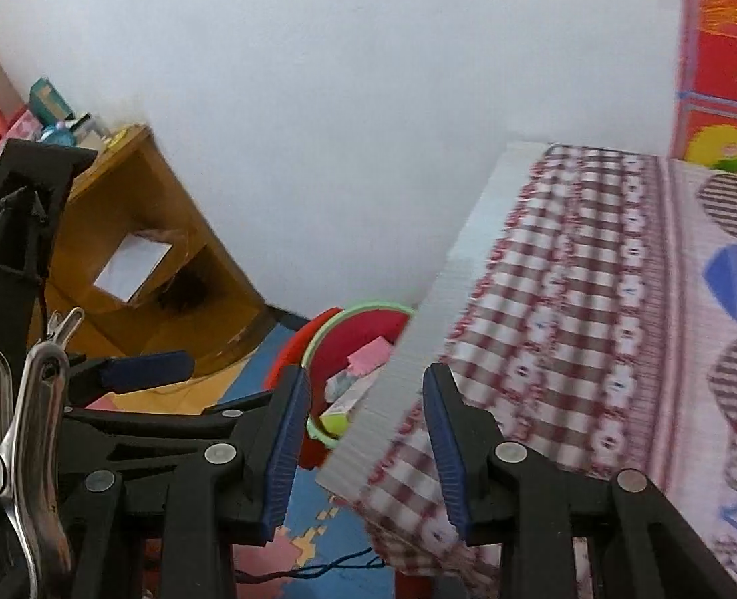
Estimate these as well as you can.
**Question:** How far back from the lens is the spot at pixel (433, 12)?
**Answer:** That's 33.9 centimeters.

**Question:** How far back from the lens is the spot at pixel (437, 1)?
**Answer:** That's 32.6 centimeters.

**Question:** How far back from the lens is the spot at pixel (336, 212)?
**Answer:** That's 72.3 centimeters.

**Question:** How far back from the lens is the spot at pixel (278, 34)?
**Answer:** That's 45.2 centimeters.

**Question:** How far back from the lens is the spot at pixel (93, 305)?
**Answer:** That's 108.8 centimeters.

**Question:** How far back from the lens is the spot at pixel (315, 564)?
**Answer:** That's 87.7 centimeters.

